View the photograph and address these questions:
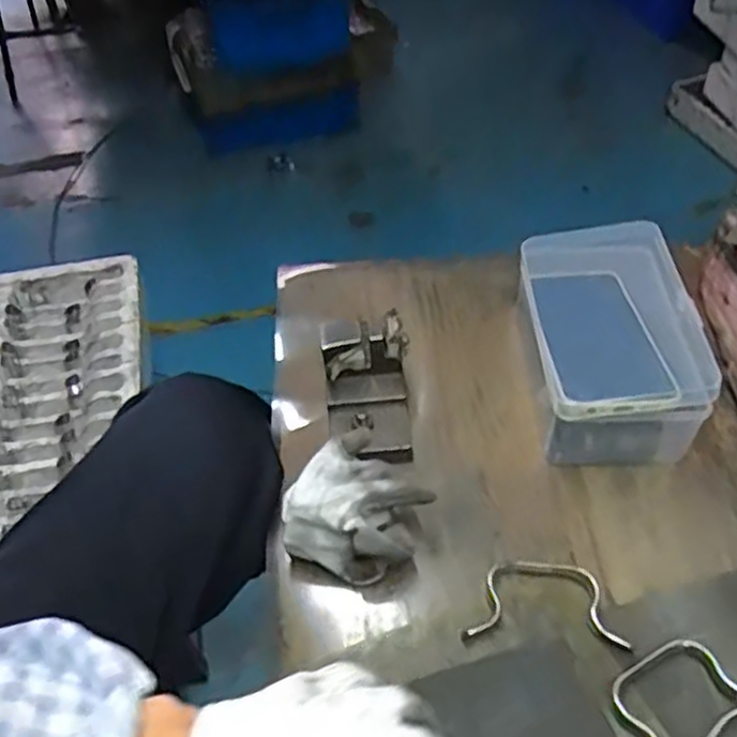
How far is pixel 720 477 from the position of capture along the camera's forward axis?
58.0cm

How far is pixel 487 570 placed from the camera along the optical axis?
20.65 inches

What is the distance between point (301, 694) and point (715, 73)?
2.354 m

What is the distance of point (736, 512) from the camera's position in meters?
0.562

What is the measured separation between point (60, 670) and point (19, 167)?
83.34 inches

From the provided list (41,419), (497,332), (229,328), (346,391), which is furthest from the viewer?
(229,328)

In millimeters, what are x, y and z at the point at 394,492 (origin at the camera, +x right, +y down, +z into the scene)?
(17, 81, 499)

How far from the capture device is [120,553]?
490 millimetres

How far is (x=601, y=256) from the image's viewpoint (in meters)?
0.645

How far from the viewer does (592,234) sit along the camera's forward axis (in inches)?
25.21

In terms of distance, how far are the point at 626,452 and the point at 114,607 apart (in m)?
0.382

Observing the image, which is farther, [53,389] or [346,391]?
[53,389]

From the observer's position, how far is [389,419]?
579 millimetres

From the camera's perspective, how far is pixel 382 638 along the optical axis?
498 mm

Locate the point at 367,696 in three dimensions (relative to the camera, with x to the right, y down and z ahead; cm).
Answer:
(-0.1, 16.6, 38.8)

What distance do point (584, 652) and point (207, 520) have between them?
0.258 meters

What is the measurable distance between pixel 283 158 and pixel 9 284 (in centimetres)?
134.4

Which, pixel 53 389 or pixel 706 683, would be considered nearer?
pixel 706 683

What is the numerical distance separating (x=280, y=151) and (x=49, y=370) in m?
1.449

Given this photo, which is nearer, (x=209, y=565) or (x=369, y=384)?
(x=209, y=565)

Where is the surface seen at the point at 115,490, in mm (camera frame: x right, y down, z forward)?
(-170, 81, 497)

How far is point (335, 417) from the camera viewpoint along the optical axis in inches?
23.25

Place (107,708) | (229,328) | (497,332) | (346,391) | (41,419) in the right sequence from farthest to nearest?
(229,328) > (41,419) > (497,332) > (346,391) > (107,708)
